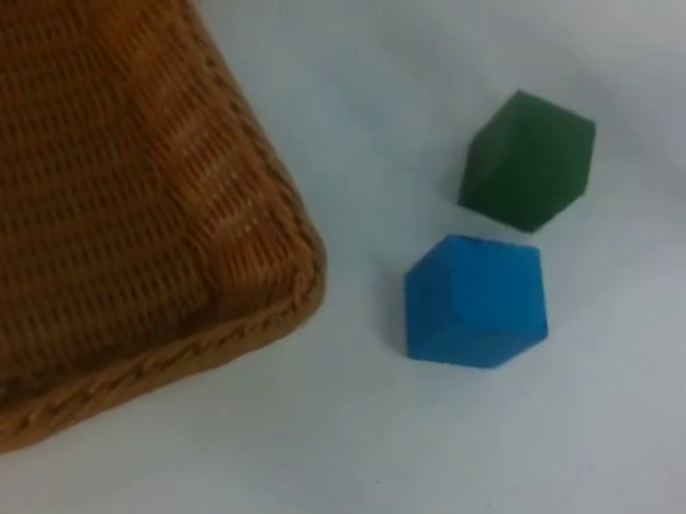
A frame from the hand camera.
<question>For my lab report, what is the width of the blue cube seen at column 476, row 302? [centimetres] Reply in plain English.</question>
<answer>The width across the blue cube seen at column 476, row 302 works out to 6.9 centimetres.</answer>
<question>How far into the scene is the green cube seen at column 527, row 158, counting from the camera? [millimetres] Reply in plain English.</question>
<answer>In camera coordinates, the green cube seen at column 527, row 158 has a depth of 443 millimetres.</answer>
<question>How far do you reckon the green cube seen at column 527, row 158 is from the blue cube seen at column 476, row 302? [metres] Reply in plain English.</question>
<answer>The blue cube seen at column 476, row 302 lies at a distance from the green cube seen at column 527, row 158 of about 0.095 metres.</answer>
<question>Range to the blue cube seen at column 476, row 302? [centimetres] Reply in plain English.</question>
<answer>The distance from the camera to the blue cube seen at column 476, row 302 is 40.2 centimetres.</answer>
